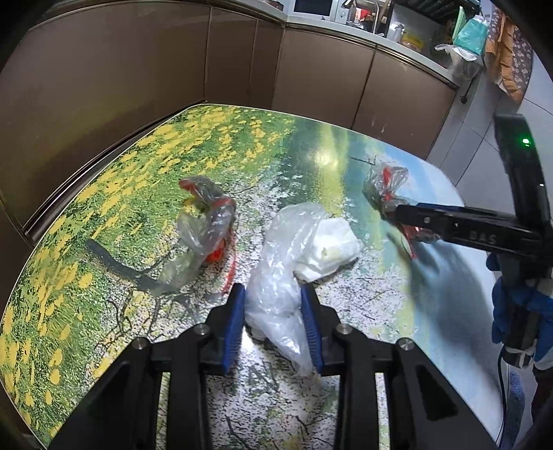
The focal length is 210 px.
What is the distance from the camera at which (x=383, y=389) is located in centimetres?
9.9

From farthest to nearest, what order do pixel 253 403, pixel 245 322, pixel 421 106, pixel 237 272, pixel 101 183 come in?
pixel 421 106 > pixel 101 183 > pixel 237 272 > pixel 245 322 > pixel 253 403

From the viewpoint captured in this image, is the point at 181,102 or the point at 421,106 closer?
the point at 181,102

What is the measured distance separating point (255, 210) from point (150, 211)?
100 mm

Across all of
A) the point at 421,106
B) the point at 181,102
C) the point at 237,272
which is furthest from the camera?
the point at 421,106

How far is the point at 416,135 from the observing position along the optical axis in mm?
818

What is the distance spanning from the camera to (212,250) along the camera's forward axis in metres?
0.116

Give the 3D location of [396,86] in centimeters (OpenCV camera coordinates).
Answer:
(57.5, -68.6, 69.3)

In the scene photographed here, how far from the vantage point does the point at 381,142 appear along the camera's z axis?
361 millimetres

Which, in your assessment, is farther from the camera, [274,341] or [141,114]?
[141,114]

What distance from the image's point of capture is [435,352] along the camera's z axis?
115mm

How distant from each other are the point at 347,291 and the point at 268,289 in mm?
69

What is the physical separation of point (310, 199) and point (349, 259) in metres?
0.082

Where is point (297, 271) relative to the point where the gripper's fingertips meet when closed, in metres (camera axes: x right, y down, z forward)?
(0.016, -0.008, 0.011)

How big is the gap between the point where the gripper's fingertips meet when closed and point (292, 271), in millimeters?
18

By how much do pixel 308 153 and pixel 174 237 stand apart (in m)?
0.206

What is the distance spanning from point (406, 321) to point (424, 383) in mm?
105

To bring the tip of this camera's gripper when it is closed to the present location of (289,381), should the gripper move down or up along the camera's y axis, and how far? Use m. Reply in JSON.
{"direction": "down", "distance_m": 0.053}

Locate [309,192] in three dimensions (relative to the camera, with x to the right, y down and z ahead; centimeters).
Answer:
(3.7, -4.2, 21.6)

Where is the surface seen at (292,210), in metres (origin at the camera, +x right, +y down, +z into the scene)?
(0.013, -0.015, 0.141)

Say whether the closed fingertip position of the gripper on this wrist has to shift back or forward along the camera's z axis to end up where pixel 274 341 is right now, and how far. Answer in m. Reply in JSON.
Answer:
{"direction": "back", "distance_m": 0.031}

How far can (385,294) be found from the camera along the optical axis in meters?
0.148

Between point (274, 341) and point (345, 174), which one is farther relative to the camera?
point (345, 174)

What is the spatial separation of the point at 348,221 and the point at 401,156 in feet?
0.855

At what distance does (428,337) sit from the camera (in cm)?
12.4

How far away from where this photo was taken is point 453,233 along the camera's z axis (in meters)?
0.132

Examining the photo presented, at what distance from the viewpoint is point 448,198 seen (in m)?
0.276
